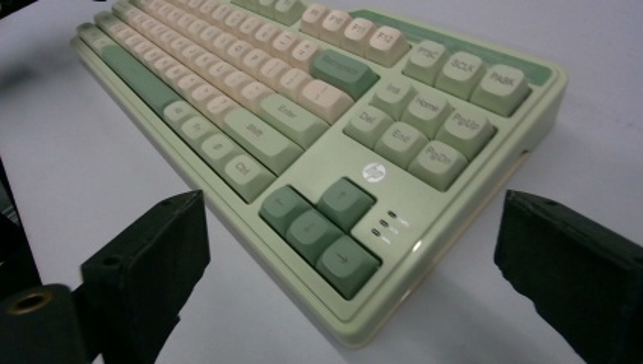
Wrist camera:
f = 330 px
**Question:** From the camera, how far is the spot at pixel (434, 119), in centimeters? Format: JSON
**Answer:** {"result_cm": 14.1}

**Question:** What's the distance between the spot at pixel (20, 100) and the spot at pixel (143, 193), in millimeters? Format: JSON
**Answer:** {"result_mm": 214}

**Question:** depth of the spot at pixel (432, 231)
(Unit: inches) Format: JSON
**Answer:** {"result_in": 4.9}

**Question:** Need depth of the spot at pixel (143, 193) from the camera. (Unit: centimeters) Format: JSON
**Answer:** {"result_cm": 20.1}

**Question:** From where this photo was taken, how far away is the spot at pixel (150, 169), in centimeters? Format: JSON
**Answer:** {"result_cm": 21.2}

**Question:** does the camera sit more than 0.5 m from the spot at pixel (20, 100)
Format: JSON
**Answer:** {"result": false}

